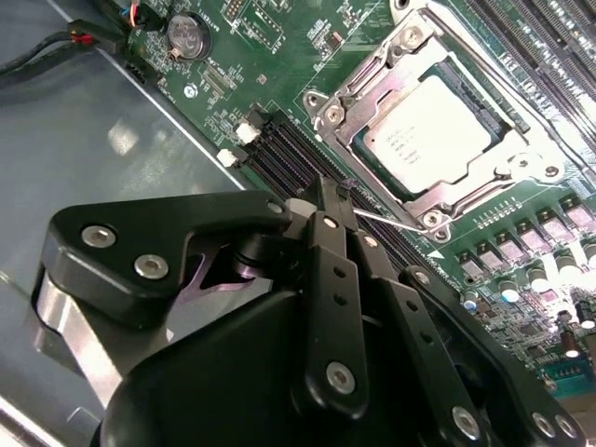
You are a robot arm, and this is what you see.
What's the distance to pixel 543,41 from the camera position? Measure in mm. Close to 132 mm.
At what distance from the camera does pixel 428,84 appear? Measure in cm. Estimated at 14.9 cm.
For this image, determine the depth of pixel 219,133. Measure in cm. I'd say 20.8 cm.
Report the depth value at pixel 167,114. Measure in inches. 8.1 in, roughly.
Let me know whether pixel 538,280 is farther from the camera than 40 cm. No
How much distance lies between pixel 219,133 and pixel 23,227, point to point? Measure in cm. My estimate is 10.7 cm.
